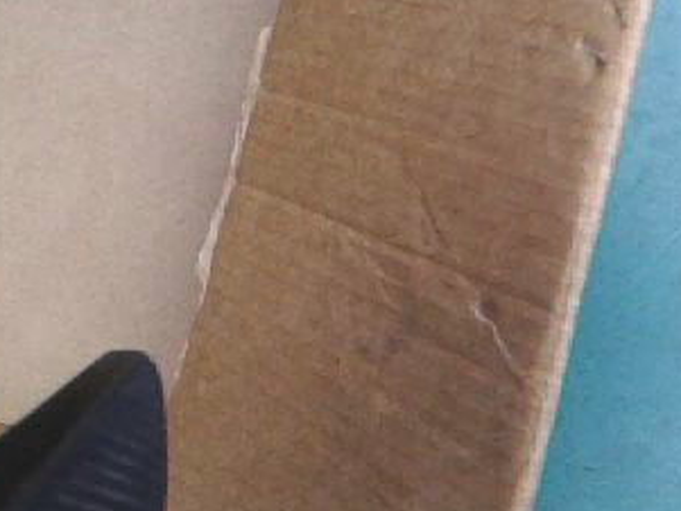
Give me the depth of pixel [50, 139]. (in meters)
Approximately 0.29 m.

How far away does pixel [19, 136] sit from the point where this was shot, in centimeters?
Approximately 29 cm.

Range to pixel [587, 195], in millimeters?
Approximately 159 mm.

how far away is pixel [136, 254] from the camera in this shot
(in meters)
Approximately 0.29 m.

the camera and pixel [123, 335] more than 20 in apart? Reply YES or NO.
NO.

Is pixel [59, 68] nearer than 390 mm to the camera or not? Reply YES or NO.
YES.

